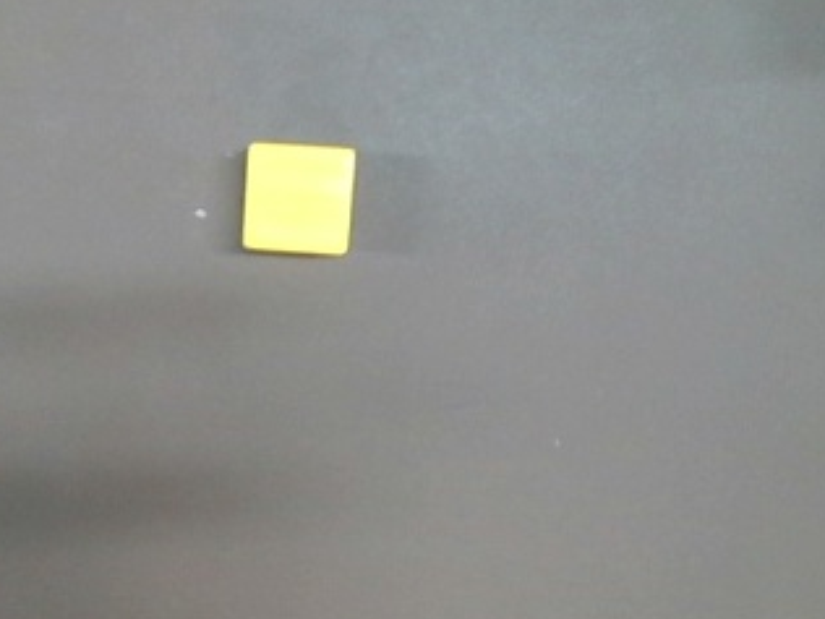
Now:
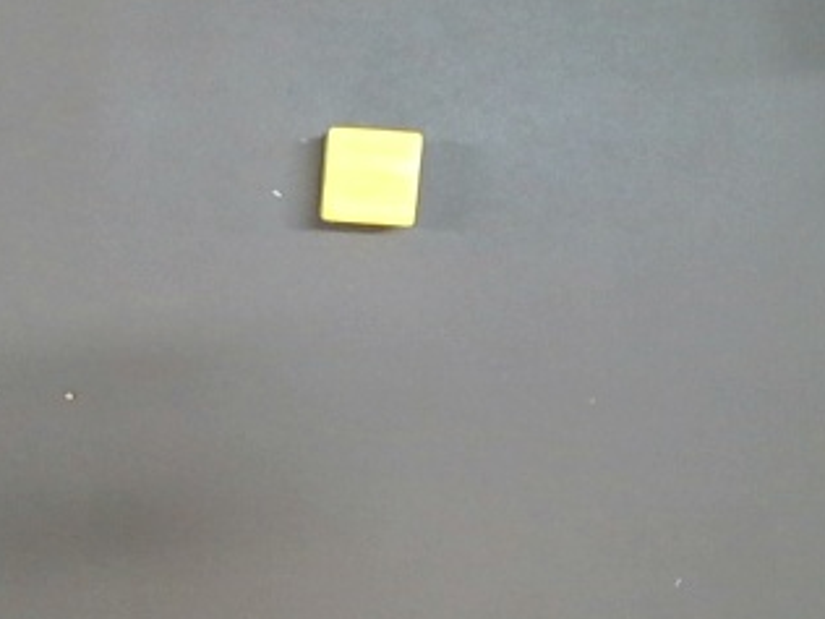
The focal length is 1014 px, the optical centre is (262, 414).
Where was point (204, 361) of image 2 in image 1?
[125, 400]
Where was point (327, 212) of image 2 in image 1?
[249, 239]
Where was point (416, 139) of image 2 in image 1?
[348, 156]
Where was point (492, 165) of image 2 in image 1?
[442, 180]
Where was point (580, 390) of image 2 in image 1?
[544, 429]
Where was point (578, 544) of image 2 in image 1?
[542, 597]
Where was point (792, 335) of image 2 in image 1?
[781, 368]
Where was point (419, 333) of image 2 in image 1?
[362, 367]
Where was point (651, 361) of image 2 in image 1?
[623, 397]
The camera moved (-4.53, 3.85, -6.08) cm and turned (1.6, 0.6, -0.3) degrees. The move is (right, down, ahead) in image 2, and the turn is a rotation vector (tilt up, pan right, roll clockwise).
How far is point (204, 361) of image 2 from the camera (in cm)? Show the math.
Match in image 1: (125, 400)
Lens distortion: small
Without the rotation = (125, 400) rotated by (-1.6, -0.6, 0.3) degrees = (114, 428)
Parallax in x = 114 - 204 = -90 px
Pixels from centre = 114 - 262 = -148 px
Depth = (focal length · move right - pixels from centre · move ahead) / parallax = (1014 · (-4.53) - (-148) · (-6.08)) / (-90) = (-4593.42 - 899.84) / (-90) = -5493.26 / (-90) = 61.0 cm
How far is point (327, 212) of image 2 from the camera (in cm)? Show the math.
Match in image 1: (249, 239)
Lens distortion: small
Without the rotation = (249, 239) rotated by (-1.6, -0.6, 0.3) degrees = (239, 268)
Parallax in x = 239 - 327 = -88 px
Pixels from centre = 239 - 262 = -23 px
Depth = (focal length · move right - pixels from centre · move ahead) / parallax = (1014 · (-4.53) - (-23) · (-6.08)) / (-88) = (-4593.42 - 139.84) / (-88) = -4733.26 / (-88) = 53.8 cm
